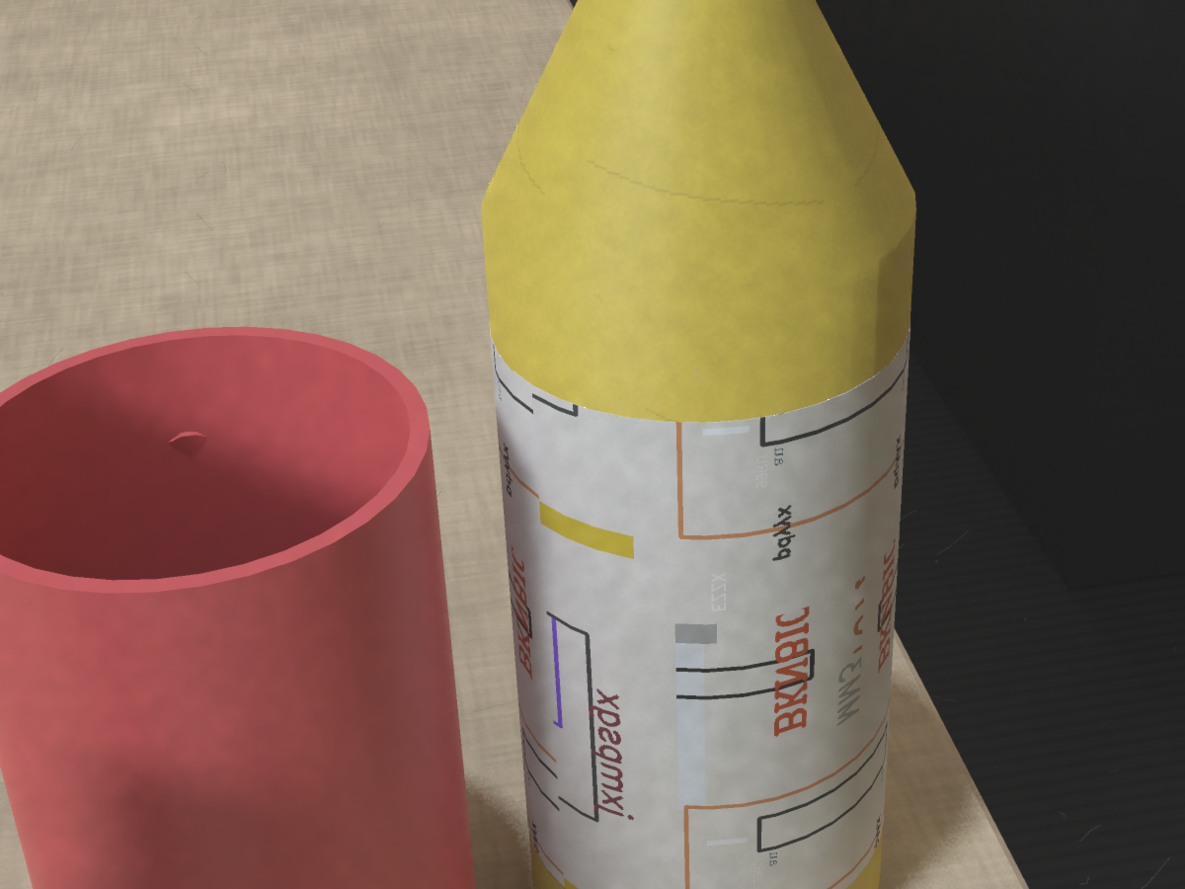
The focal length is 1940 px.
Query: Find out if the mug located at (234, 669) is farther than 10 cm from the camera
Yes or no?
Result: yes
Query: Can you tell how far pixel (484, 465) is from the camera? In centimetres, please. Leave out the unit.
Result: 49.8
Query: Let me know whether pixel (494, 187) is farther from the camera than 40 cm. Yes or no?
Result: no
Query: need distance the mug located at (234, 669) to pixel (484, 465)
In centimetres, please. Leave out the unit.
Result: 22.8
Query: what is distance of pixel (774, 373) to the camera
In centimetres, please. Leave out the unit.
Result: 28.0
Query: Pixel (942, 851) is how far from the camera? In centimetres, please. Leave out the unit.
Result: 37.5
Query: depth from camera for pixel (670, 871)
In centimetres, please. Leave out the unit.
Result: 33.2
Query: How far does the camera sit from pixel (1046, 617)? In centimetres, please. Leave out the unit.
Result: 151.1
